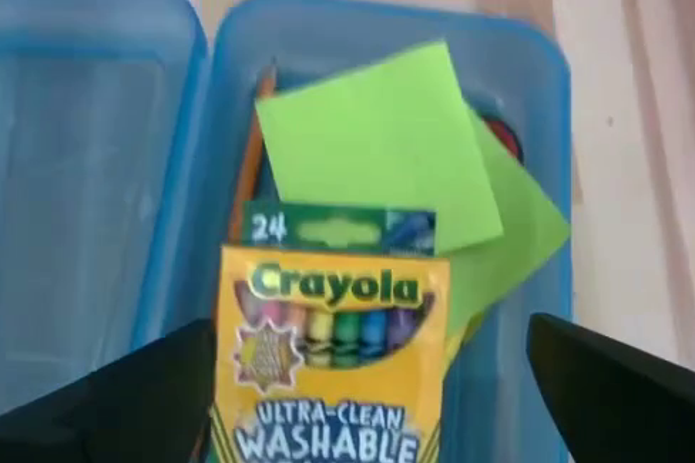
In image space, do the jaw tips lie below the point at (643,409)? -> no
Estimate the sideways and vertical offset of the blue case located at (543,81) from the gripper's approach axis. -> right 2.9 in, up 2.3 in
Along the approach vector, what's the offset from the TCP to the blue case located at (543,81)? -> about 3.7 in
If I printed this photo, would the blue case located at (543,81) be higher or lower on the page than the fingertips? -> higher
